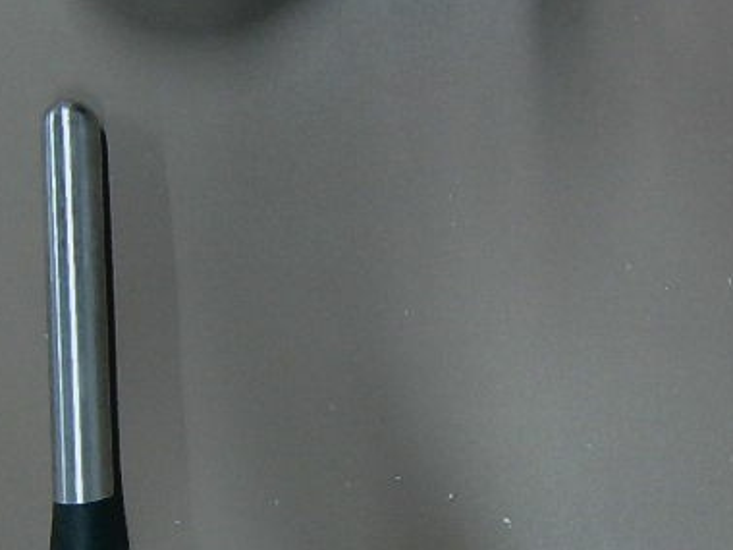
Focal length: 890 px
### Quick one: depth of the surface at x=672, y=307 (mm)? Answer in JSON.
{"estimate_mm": 378}

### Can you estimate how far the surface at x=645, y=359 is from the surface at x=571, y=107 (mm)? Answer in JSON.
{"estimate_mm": 114}

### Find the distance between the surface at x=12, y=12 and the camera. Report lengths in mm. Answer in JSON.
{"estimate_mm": 413}

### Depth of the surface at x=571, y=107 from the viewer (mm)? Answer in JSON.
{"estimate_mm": 382}

